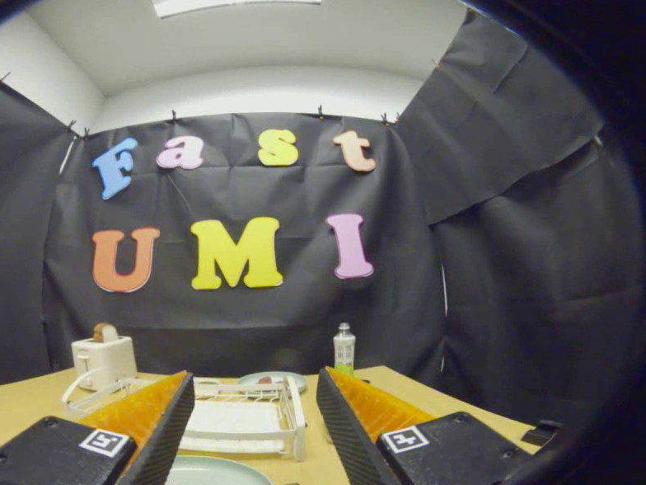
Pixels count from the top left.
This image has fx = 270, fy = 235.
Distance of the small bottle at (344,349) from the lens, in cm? 67.8
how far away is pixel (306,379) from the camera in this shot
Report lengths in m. 0.688
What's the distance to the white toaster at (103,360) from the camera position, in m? 0.447
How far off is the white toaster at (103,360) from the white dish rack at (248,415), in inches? 16.9
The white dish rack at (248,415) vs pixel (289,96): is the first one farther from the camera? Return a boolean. False
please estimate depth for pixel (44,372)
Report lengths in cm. 48.3
